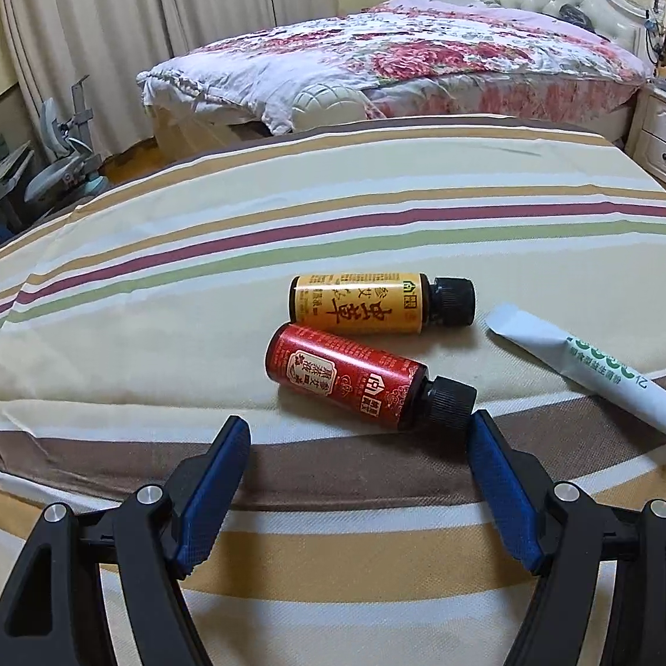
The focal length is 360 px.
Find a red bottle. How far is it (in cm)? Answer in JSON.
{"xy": [389, 389], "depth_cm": 11.2}
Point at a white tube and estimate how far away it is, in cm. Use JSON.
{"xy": [572, 356], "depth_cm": 11.9}
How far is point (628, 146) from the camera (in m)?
1.166
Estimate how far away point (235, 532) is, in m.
0.103
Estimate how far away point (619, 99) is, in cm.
89.0
